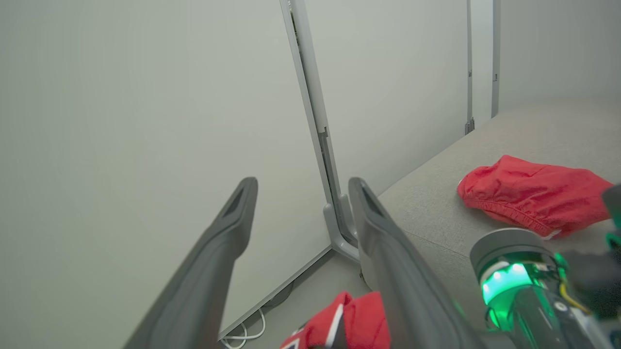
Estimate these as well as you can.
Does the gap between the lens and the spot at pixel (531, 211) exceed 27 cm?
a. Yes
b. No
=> a.
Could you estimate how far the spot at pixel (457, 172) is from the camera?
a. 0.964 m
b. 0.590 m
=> b.
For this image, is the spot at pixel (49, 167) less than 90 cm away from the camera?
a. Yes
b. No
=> a.
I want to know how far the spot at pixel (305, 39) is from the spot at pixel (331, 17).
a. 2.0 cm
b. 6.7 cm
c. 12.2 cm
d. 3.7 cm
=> c.
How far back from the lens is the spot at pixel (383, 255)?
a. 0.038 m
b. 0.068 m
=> b.
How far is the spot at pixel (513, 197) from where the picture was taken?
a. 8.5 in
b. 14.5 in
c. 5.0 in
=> b.
